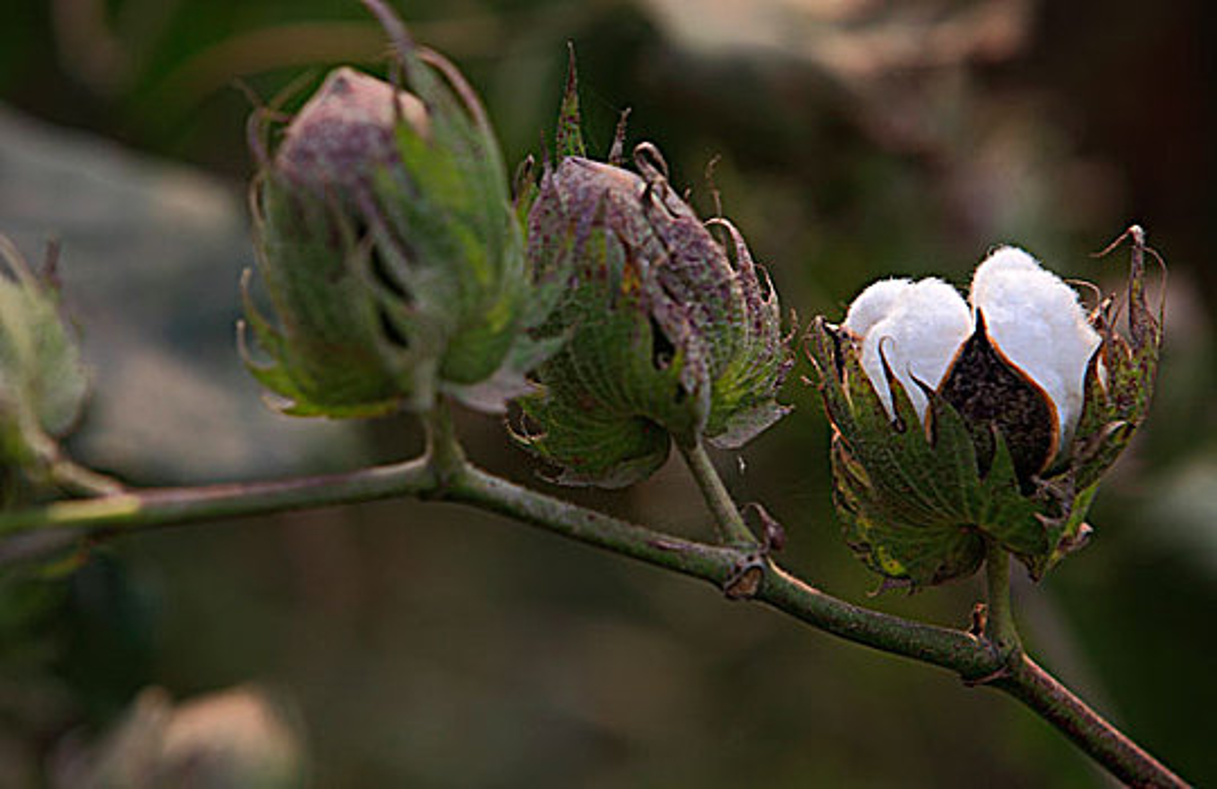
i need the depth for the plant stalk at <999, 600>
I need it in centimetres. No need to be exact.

34 cm.

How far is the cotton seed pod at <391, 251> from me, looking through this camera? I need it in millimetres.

304 mm.

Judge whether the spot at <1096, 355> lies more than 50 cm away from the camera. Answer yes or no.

No.

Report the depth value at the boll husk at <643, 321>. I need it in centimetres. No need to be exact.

33 cm.

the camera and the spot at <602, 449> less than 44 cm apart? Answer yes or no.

Yes.

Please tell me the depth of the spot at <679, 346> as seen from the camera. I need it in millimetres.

330 mm.

